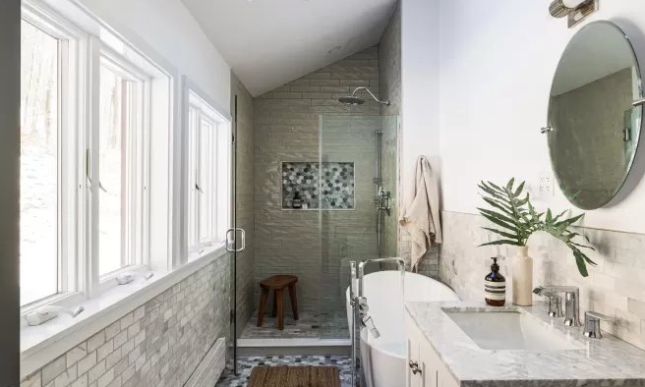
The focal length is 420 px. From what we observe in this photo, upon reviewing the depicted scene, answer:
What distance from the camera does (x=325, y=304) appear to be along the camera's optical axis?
341 centimetres

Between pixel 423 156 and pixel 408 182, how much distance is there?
22 cm

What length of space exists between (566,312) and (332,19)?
2619mm

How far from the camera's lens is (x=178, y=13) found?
2148mm

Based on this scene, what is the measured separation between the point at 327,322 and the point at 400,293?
0.80 meters

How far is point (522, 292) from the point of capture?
1553mm

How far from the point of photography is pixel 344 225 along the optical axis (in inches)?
130

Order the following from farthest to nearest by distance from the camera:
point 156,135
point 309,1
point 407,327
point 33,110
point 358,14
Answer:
1. point 358,14
2. point 309,1
3. point 156,135
4. point 407,327
5. point 33,110

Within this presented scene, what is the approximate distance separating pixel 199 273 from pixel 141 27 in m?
1.48

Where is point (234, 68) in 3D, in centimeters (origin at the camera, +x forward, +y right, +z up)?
(341, -72, 102)

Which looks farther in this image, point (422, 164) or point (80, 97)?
point (422, 164)

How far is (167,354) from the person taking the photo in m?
2.06

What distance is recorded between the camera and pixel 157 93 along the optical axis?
2.13 m

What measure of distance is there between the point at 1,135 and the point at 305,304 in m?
3.88

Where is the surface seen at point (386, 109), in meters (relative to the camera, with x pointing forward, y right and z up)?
(3.88, 0.60, 0.79)

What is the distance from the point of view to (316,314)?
13.9 ft

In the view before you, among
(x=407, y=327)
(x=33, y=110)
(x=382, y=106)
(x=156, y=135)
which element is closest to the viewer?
(x=33, y=110)

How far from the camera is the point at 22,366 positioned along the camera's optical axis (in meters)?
1.04

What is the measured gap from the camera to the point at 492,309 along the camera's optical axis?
1542 mm

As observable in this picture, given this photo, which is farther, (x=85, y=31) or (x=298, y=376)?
(x=298, y=376)

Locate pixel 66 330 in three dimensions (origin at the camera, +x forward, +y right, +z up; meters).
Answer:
(1.20, -0.73, -0.39)

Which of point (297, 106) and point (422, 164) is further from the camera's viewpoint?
point (297, 106)

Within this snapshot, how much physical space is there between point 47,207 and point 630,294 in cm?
180
